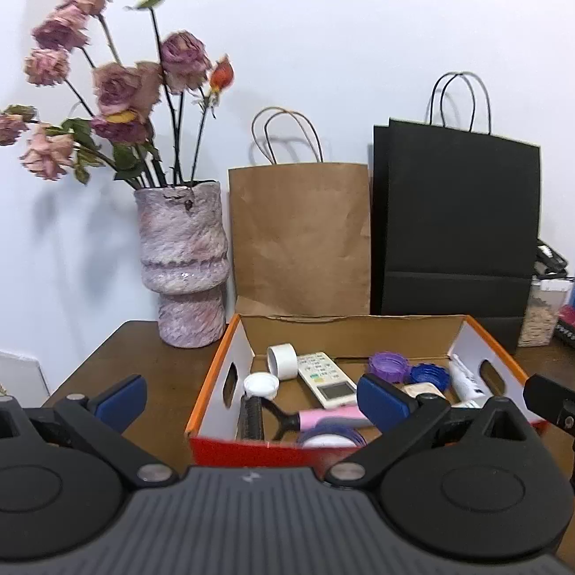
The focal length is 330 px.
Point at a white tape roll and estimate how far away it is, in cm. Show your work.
Pixel: (282, 362)
Edges: (279, 344), (285, 379)
Size in pixels = √((285 − 279)² + (379 − 344)²) = 36 px
True size ≈ 4.4 cm
Depth = focal length × true size ÷ size in pixels = 330 × 4.4 ÷ 36 = 40.3 cm
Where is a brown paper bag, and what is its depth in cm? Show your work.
Pixel: (299, 218)
Edges: (231, 212), (370, 210)
Size in pixels = √((370 − 231)² + (212 − 210)²) = 139 px
True size ≈ 20.6 cm
Depth = focal length × true size ÷ size in pixels = 330 × 20.6 ÷ 139 = 48.9 cm
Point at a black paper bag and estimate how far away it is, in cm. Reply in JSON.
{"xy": [454, 196], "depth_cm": 36.5}
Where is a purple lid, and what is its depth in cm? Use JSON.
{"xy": [390, 366], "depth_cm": 38.7}
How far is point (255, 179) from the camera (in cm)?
46.3
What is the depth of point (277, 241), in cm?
47.3
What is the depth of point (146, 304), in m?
0.618
